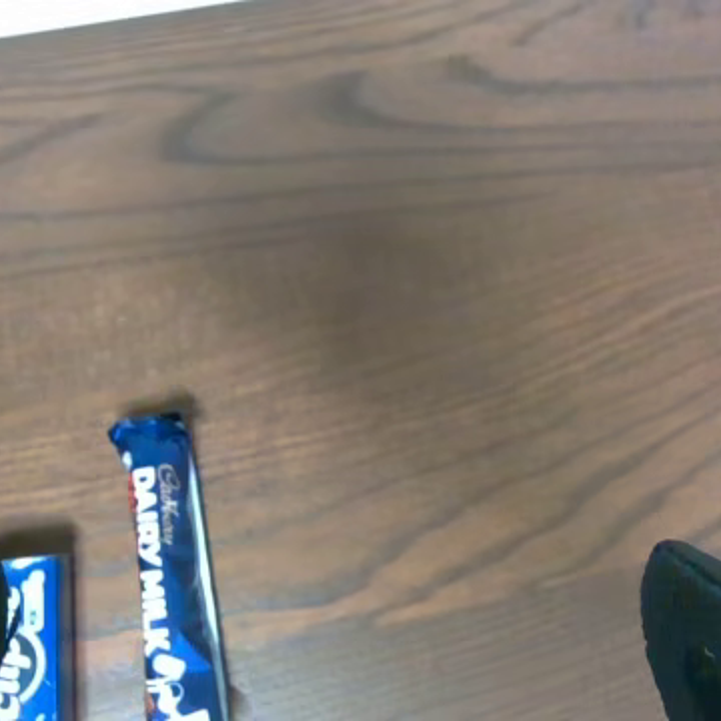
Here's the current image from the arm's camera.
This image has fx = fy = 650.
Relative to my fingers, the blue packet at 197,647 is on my left.
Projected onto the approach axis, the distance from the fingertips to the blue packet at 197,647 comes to 11.8 cm.
